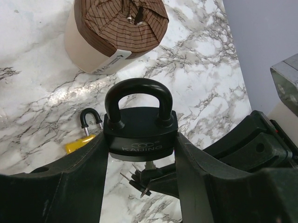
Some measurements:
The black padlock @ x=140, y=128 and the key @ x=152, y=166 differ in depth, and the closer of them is the black padlock.
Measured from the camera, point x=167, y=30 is 39.6 centimetres away.
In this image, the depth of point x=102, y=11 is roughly 19.2 centimetres.
